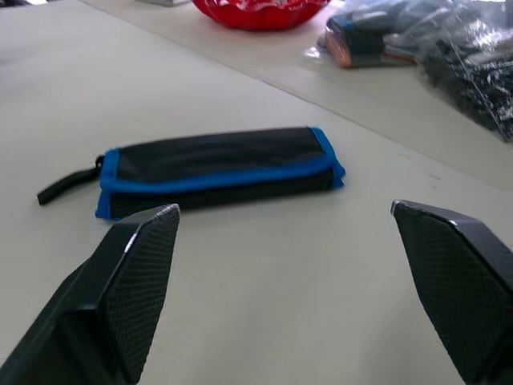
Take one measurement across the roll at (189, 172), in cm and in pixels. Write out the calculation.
Real size ≈ 19.9 cm
Opposite edges: (38, 193), (334, 153)
Size in the image = sqrt((334 - 38)^2 + (193 - 153)^2) = 299 px
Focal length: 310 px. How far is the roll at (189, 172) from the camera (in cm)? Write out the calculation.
Depth = focal length * real size / size in the image = 310 * 19.9 / 299 = 20.6 cm
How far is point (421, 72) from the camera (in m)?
0.37
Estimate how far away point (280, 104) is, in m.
0.31
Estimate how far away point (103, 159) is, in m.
0.22
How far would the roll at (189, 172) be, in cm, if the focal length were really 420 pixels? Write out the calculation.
Depth = focal length * real size / size in the image = 420 * 19.9 / 299 = 28.0 cm
